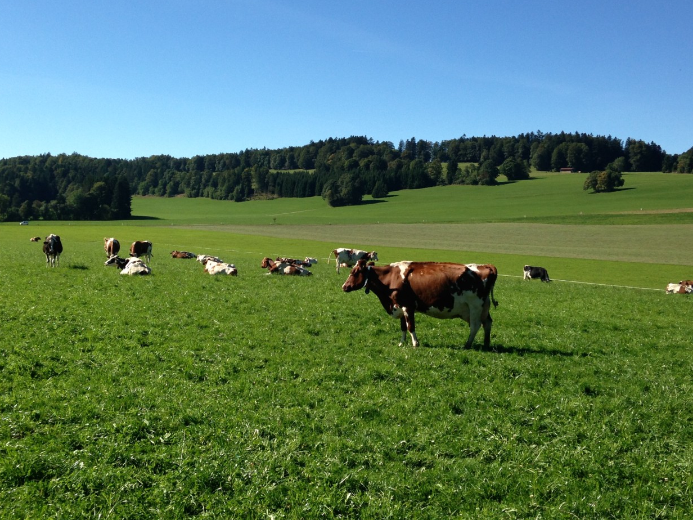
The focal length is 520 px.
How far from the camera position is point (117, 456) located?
22.9 ft

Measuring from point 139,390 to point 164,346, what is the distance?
3.05 m

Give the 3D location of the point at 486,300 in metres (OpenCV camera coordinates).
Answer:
(3.64, 1.07, 13.71)

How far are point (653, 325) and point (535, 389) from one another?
10.6 m

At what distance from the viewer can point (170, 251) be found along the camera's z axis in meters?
52.3

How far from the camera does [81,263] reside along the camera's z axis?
1185 inches

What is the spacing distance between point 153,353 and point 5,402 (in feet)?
11.5

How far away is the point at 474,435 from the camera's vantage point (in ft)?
27.0

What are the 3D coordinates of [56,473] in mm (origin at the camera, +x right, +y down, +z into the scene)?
(-3650, 2678, 6497)

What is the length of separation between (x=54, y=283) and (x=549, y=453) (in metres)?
19.5

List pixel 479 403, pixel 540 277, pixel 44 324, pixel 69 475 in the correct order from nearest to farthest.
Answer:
pixel 69 475
pixel 479 403
pixel 44 324
pixel 540 277

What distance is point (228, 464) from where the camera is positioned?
6.96 meters

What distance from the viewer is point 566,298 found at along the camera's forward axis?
80.3ft

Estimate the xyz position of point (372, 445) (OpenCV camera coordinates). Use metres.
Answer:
(0.38, 2.73, 7.73)

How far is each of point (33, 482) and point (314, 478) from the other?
3400 millimetres

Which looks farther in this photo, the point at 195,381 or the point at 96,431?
the point at 195,381

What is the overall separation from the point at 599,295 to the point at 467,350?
53.4 feet

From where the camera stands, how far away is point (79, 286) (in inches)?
791

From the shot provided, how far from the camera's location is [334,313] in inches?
684

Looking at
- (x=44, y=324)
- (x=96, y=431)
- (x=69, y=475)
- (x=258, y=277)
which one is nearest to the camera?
(x=69, y=475)

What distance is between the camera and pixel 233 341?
13.1m

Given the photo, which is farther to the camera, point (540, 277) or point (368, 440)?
point (540, 277)
